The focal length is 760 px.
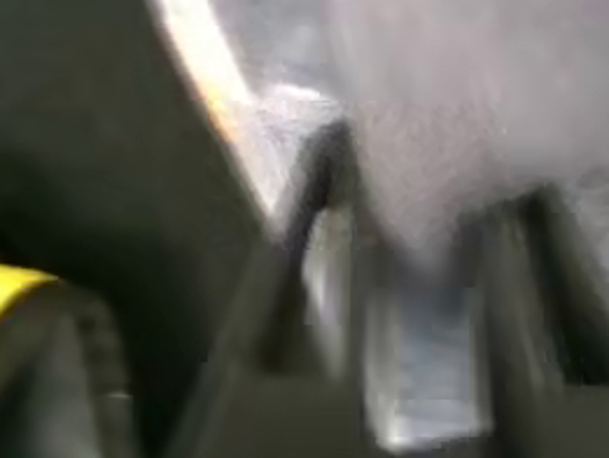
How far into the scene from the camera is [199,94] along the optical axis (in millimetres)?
180

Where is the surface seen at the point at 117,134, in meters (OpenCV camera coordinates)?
(-0.045, -0.023, 0.184)

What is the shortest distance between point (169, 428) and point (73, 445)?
36mm

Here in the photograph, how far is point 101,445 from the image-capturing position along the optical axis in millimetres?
160

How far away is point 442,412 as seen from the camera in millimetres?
169

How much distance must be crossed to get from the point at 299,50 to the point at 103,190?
59mm

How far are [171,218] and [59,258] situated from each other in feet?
0.10

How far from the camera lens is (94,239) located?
18.8 cm

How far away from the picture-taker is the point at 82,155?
186mm

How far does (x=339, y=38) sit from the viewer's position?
0.17m

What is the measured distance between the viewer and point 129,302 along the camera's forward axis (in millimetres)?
190

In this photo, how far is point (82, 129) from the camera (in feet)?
0.61

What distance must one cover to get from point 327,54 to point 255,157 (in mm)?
29

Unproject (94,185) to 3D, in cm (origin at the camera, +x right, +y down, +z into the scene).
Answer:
(-5.1, -1.1, 18.6)

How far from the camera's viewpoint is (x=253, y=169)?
179 mm

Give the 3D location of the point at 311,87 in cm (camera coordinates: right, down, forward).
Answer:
(0.2, -3.3, 17.6)
